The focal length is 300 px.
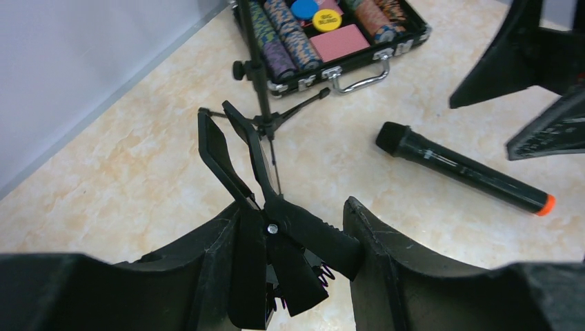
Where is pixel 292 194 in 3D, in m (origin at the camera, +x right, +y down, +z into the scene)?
(-0.006, 0.042, 0.429)

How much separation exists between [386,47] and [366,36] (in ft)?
0.175

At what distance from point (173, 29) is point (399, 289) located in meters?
0.632

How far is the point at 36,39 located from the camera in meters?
0.399

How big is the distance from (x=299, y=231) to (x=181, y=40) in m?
0.578

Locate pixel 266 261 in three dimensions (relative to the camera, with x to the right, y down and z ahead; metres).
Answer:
(-0.011, 0.034, 0.104)

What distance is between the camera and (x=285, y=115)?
1.493 feet

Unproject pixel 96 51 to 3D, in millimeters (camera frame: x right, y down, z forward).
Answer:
(-321, -183, 471)

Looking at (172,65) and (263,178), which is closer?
(263,178)

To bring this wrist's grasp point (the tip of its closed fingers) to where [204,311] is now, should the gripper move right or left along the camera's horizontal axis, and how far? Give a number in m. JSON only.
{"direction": "left", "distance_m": 0.023}

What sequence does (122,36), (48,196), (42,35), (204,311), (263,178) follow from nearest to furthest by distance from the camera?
(204,311) → (263,178) → (42,35) → (48,196) → (122,36)

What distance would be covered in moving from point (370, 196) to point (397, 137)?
0.301 ft

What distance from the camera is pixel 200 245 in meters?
0.085

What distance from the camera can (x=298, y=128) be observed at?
0.474m

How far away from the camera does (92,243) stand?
40.7 cm

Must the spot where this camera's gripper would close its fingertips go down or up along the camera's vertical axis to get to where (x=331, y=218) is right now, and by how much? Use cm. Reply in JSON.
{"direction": "down", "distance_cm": 5.5}

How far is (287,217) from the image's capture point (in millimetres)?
104

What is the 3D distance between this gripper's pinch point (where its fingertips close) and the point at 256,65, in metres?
0.219

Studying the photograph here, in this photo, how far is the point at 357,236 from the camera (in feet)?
0.363

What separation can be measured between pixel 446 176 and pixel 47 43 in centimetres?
59.8

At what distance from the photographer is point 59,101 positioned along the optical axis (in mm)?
464

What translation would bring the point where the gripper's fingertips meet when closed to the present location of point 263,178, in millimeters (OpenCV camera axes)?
(-13, -14, -33)

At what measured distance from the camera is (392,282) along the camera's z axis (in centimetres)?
6.9

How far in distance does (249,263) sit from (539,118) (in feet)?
0.667

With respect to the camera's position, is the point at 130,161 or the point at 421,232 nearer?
the point at 421,232

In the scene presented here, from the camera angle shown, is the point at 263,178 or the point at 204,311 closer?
the point at 204,311

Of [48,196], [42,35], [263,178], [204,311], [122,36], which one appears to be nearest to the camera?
[204,311]
